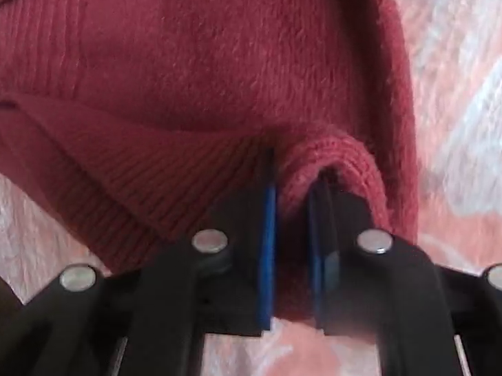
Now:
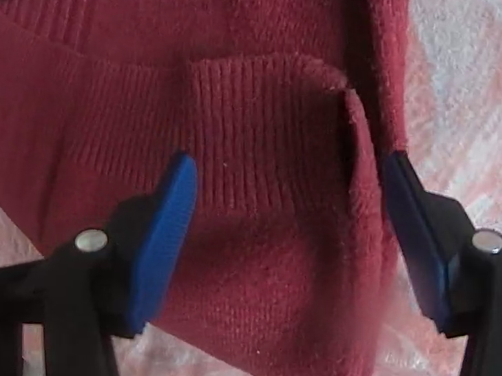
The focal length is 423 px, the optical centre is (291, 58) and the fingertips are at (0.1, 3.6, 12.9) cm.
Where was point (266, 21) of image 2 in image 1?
out of view
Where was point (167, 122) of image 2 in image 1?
[167, 60]
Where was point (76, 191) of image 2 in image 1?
[98, 157]
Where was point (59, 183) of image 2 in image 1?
[79, 156]
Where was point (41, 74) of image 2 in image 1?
[53, 59]
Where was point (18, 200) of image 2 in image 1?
[49, 190]
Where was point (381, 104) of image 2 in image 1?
out of view
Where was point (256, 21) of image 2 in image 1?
out of view
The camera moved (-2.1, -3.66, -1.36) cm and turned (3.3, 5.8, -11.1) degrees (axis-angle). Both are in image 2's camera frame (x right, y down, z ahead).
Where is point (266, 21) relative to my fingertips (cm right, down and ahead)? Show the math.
Same point in image 1: out of view, so can't triangulate
Depth ≈ 20.7 cm
Right of the camera = (x − centre x) × depth ÷ focal length = (266 − 291) × 20.7 ÷ 423 = -1.2 cm
Down from the camera = (y − centre y) × depth ÷ focal length = (21 − 58) × 20.7 ÷ 423 = -1.8 cm
From the fingertips = (right, down, depth) − fingertips = (-1.2, -1.8, 20.7) − (0.1, 3.6, 12.9) = (-1.3, -5.4, 7.8) cm
Between the fingers? no
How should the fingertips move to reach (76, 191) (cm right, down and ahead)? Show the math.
Same point in image 1: (98, 157)
Lens distortion: too large to triangulate
Depth ≈ 23.8 cm
Right of the camera ≈ -13.8 cm
Down from the camera ≈ 8.6 cm
From the fingertips = (right, down, depth) − fingertips = (-13.8, 8.6, 23.8) − (0.1, 3.6, 12.9) = (-13.9, 5.0, 10.9) cm
Between the fingers? no
